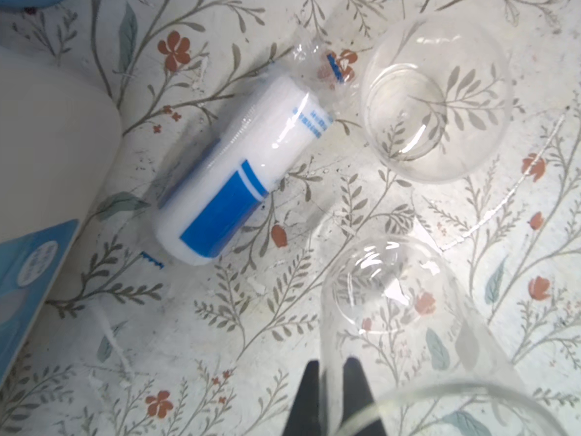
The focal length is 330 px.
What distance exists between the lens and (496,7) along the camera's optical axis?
0.136 m

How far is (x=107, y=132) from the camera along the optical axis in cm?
15.3

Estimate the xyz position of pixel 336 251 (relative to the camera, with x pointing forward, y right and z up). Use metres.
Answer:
(0.163, 0.024, -0.015)

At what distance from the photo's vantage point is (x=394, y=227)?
0.518ft

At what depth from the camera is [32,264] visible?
0.475ft

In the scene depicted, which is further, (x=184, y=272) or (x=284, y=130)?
(x=184, y=272)

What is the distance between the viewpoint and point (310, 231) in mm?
163

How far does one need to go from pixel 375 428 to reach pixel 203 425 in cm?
14.3

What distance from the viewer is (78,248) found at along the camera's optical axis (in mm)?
178

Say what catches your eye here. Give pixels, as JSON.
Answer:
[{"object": "clear flask", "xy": [436, 100]}, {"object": "clear beaker", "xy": [426, 344]}]

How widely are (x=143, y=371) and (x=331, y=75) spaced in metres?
0.167

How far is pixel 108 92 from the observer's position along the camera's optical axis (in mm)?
164

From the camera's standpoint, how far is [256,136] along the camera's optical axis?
12.7cm

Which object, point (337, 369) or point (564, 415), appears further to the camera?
point (564, 415)

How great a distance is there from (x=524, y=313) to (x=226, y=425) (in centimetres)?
16.2

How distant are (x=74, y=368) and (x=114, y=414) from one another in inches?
1.17

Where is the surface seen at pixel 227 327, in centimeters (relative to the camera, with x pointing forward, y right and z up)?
(17.6, -3.0, -5.1)

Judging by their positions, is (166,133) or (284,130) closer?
(284,130)
